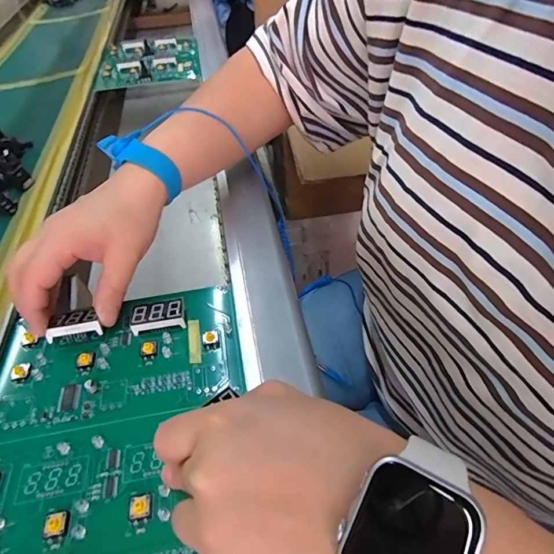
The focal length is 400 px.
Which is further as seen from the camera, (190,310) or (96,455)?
(190,310)

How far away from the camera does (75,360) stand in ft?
0.928

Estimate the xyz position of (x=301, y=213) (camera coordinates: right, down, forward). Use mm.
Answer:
(41, -107, 673)

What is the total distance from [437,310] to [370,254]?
0.068m

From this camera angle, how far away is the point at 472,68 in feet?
0.650

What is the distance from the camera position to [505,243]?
18.9cm

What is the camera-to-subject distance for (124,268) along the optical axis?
0.290 metres

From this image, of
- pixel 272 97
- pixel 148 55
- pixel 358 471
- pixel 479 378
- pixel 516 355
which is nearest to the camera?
pixel 358 471

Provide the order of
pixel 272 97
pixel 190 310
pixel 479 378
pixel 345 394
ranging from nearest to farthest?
pixel 479 378 < pixel 190 310 < pixel 272 97 < pixel 345 394

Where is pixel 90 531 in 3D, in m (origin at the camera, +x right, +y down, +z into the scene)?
(-0.099, 0.135, 0.211)

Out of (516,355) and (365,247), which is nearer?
(516,355)

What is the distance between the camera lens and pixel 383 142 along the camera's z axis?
276 mm

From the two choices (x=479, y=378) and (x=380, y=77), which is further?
(x=380, y=77)

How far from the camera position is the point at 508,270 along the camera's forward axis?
0.617 feet

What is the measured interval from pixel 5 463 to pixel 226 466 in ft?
0.563

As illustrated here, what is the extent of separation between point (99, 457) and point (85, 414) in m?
0.031

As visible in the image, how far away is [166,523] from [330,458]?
122 millimetres

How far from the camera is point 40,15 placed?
892mm

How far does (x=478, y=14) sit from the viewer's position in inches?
7.70

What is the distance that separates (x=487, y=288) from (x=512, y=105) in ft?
0.284

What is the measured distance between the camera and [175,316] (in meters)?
0.292

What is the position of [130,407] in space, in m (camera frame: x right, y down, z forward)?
(-0.095, 0.085, 0.258)

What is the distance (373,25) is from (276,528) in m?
0.289
